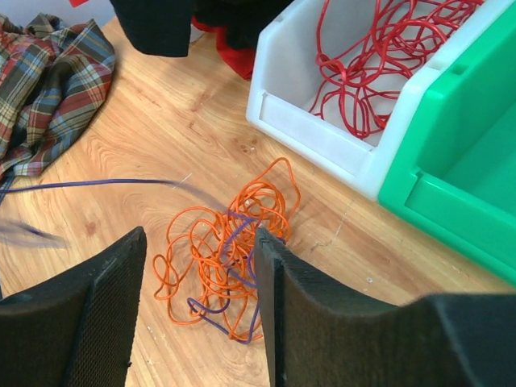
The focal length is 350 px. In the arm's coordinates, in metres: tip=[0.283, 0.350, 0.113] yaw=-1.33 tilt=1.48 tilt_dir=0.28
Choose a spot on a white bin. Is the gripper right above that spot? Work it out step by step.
White bin: at (356, 159)
Spot straight below the gripper: (271, 302)
Gap right in the image ≈ 0.071 m
Gap up in the image ≈ 0.063 m
Image right, in the arm's axes = (cos(yaw), sin(yaw)) = (cos(-1.33), sin(-1.33)) = (0.238, -0.971)
Image up, in the arm's axes = (-sin(yaw), cos(yaw)) = (0.971, 0.238)
Move = gap right · image right + gap up · image up = 0.071 · (0.238, -0.971) + 0.063 · (0.971, 0.238) = (0.078, -0.054) m
Target = tip + move = (0.283, 0.350) + (0.078, -0.054) = (0.361, 0.296) m
Length of the move = √(0.078² + (-0.054)²) = 0.095 m
Lined up (within 0.02 m)? 0.095 ≥ 0.02, so no
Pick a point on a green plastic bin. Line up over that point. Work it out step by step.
Green plastic bin: at (475, 113)
Spot straight below the gripper: (271, 302)
Gap right in the image ≈ 0.135 m
Gap up in the image ≈ 0.072 m
Image right, in the arm's axes = (cos(yaw), sin(yaw)) = (cos(-1.33), sin(-1.33)) = (0.238, -0.971)
Image up, in the arm's axes = (-sin(yaw), cos(yaw)) = (0.971, 0.238)
Move = gap right · image right + gap up · image up = 0.135 · (0.238, -0.971) + 0.072 · (0.971, 0.238) = (0.102, -0.114) m
Target = tip + move = (0.283, 0.350) + (0.102, -0.114) = (0.385, 0.236) m
Length of the move = √(0.102² + (-0.114)²) = 0.153 m
Lined up before the move (within 0.02 m)? 0.153 ≥ 0.02, so no
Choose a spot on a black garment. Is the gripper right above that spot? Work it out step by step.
Black garment: at (154, 19)
Spot straight below the gripper: (271, 302)
Gap right in the image ≈ -0.022 m
Gap up in the image ≈ 0.141 m
Image right, in the arm's axes = (cos(yaw), sin(yaw)) = (cos(-1.33), sin(-1.33)) = (0.238, -0.971)
Image up, in the arm's axes = (-sin(yaw), cos(yaw)) = (0.971, 0.238)
Move = gap right · image right + gap up · image up = -0.022 · (0.238, -0.971) + 0.141 · (0.971, 0.238) = (0.132, 0.055) m
Target = tip + move = (0.283, 0.350) + (0.132, 0.055) = (0.415, 0.405) m
Length of the move = √(0.132² + 0.055²) = 0.143 m
Lined up (within 0.02 m)? 0.143 ≥ 0.02, so no
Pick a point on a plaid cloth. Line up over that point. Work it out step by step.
Plaid cloth: at (7, 82)
Spot straight below the gripper: (271, 302)
Gap right in the image ≈ -0.262 m
Gap up in the image ≈ 0.257 m
Image right, in the arm's axes = (cos(yaw), sin(yaw)) = (cos(-1.33), sin(-1.33)) = (0.238, -0.971)
Image up, in the arm's axes = (-sin(yaw), cos(yaw)) = (0.971, 0.238)
Move = gap right · image right + gap up · image up = -0.262 · (0.238, -0.971) + 0.257 · (0.971, 0.238) = (0.187, 0.316) m
Target = tip + move = (0.283, 0.350) + (0.187, 0.316) = (0.470, 0.666) m
Length of the move = √(0.187² + 0.316²) = 0.367 m
Lined up before the move (within 0.02 m)? 0.367 ≥ 0.02, so no
